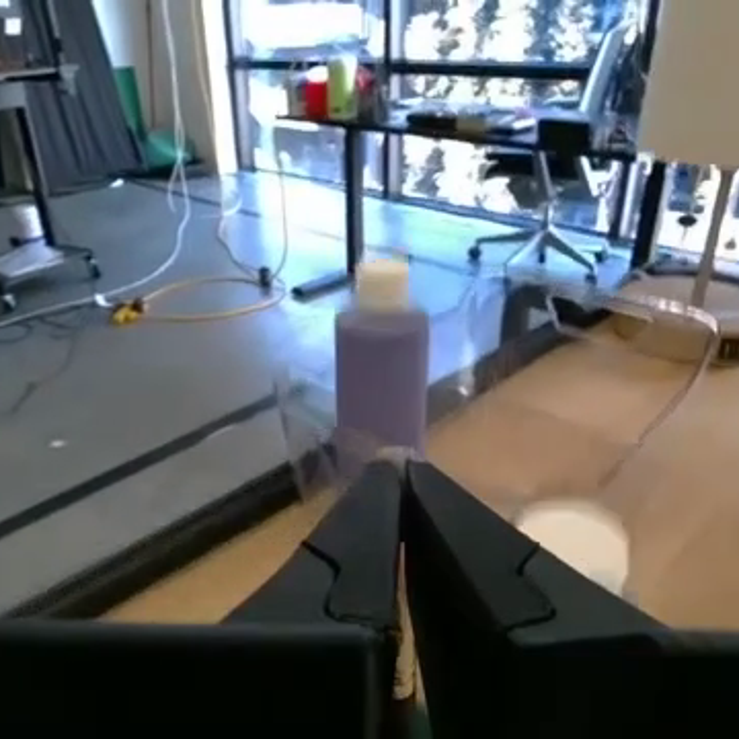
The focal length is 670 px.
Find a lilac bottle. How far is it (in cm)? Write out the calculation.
Location: (382, 327)
Edges: (337, 369), (428, 369)
Apparent size = 428 - 337 = 91 px
Actual size: about 4.6 cm
Distance from the camera = focal length * actual size / apparent size = 670 * 4.6 / 91 = 33.9 cm
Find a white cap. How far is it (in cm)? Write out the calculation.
Location: (382, 274)
Edges: (356, 285), (407, 285)
Apparent size = 407 - 356 = 51 px
Actual size: about 2.5 cm
Distance from the camera = focal length * actual size / apparent size = 670 * 2.5 / 51 = 32.8 cm
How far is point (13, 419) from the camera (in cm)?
212.0
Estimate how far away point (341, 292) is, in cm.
302.0
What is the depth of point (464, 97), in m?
3.712
